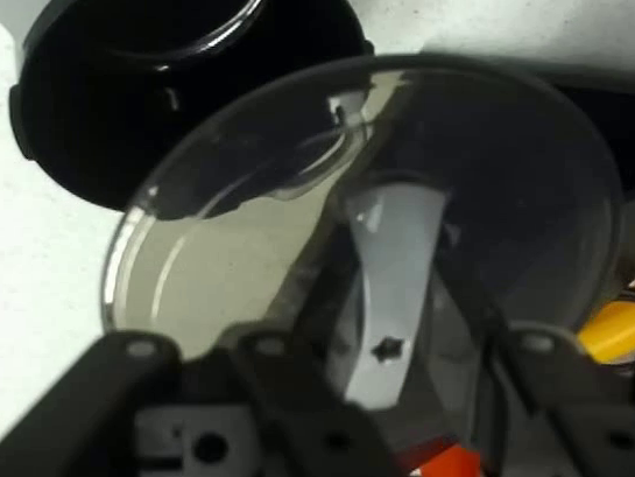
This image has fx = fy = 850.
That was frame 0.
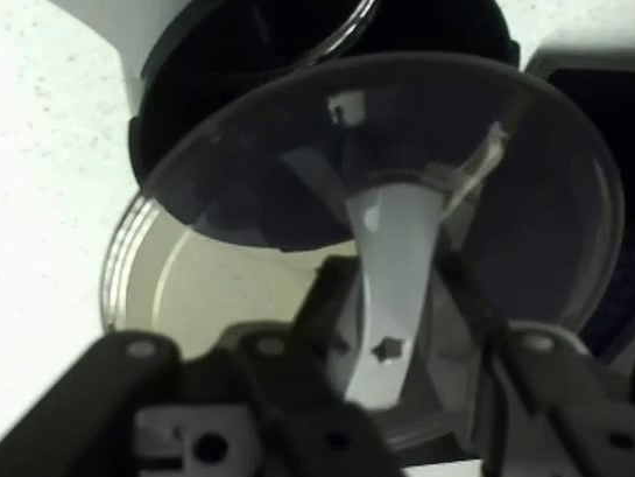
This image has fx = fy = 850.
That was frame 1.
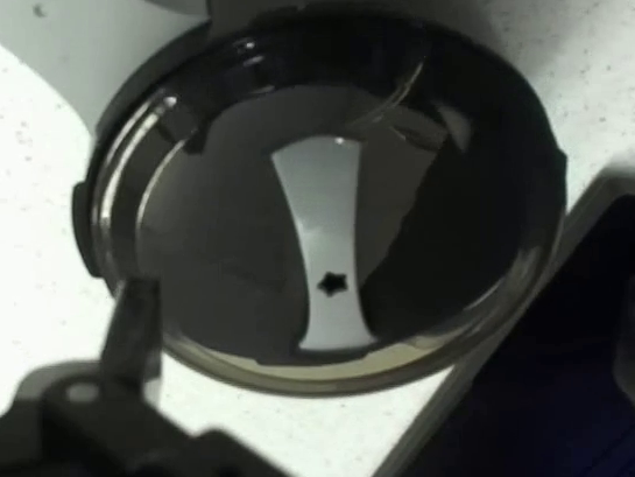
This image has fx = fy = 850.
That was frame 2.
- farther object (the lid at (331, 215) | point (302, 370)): point (302, 370)
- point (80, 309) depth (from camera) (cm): 33.6
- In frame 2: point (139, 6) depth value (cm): 16.3
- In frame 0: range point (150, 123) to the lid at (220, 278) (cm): 16.9
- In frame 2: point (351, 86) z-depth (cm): 17.2
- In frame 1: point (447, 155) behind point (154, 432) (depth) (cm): 7.6
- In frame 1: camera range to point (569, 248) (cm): 21.0
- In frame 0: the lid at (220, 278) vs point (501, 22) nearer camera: lid at (220, 278)
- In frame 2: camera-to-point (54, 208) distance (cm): 29.4
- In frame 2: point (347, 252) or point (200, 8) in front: point (200, 8)
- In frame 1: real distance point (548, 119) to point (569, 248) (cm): 3.9
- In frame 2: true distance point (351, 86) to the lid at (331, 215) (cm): 3.3
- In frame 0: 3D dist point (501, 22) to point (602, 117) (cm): 8.6
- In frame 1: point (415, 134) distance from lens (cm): 17.9
